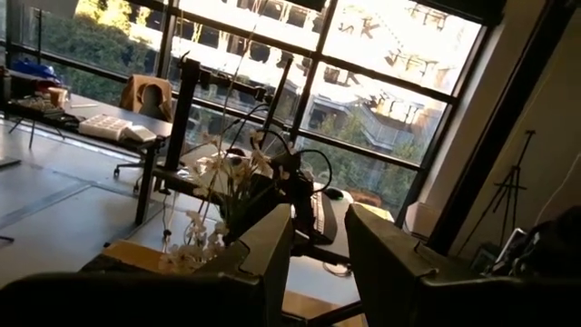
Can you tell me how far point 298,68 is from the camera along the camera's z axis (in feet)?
11.120

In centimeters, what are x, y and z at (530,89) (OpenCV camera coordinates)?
(41.4, -13.4, 50.7)

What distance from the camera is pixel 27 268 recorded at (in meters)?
1.690

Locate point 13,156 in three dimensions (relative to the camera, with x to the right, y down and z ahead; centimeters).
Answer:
(-271.0, -9.5, 281.3)

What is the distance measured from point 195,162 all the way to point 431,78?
308.4 centimetres

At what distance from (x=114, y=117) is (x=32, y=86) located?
629 mm

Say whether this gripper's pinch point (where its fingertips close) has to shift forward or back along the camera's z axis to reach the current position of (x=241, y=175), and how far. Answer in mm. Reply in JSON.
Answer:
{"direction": "forward", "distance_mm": 490}

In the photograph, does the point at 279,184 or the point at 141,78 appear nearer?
the point at 279,184

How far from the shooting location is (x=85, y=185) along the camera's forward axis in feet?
8.937

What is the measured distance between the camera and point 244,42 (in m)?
3.315

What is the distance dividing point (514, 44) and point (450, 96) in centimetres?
75.3

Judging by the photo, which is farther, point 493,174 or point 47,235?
point 493,174

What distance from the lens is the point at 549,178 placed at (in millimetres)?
3004

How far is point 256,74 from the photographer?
3.420 metres

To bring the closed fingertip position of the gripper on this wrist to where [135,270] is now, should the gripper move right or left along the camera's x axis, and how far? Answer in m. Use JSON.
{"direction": "left", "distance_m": 0.412}

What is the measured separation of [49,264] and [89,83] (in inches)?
96.23

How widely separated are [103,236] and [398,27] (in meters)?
3.410

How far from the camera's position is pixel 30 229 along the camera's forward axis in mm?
1986

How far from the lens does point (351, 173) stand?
148.06 inches

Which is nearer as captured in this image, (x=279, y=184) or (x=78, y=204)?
(x=279, y=184)

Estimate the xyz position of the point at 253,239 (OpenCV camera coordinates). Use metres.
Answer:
(-0.010, 0.018, 0.075)

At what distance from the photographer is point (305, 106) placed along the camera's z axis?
351.4 centimetres

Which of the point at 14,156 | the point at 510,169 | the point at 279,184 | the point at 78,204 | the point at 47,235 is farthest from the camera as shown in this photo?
the point at 510,169

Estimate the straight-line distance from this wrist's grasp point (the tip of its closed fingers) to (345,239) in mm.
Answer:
1061

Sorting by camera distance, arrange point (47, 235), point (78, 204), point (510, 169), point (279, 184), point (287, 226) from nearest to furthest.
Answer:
point (287, 226)
point (279, 184)
point (47, 235)
point (78, 204)
point (510, 169)

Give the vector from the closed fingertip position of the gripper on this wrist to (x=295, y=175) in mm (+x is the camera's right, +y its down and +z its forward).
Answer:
(-6, 1, 517)

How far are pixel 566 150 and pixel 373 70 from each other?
6.801ft
